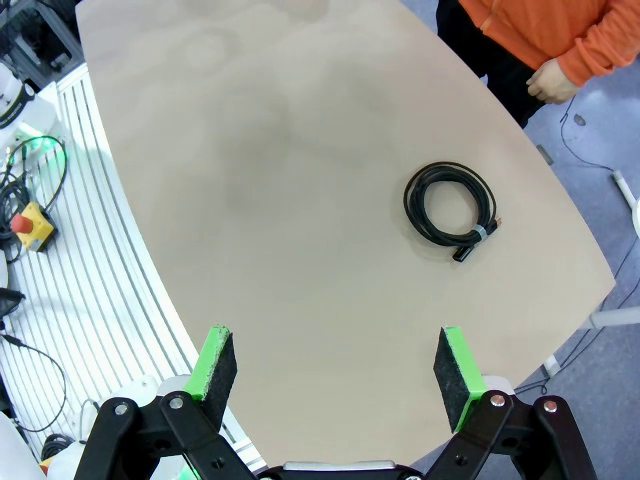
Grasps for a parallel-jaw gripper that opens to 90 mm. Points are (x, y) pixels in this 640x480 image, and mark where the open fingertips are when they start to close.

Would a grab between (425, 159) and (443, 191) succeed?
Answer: Yes

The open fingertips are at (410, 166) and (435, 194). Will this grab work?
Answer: Yes

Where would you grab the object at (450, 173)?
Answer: [[455, 225], [480, 258]]

